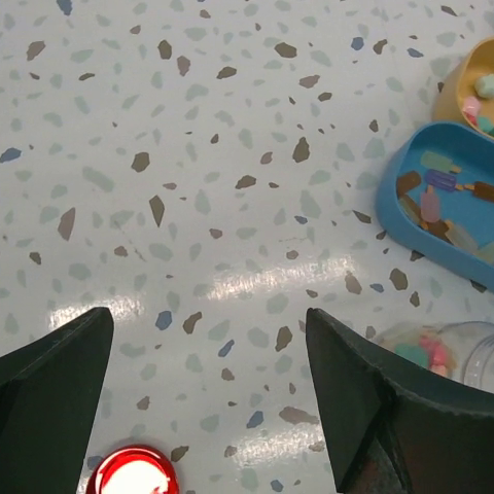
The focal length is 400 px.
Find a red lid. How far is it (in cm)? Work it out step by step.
Pixel: (132, 473)
Endpoints: (96, 469), (174, 469)
Size in the image = 174 - 96 = 78 px
Real size ≈ 5.5 cm
Depth = focal length · real size / size in the image = 400 · 5.5 / 78 = 28.2 cm
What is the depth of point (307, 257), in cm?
33.5
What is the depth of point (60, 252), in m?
0.322
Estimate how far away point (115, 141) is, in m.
0.345
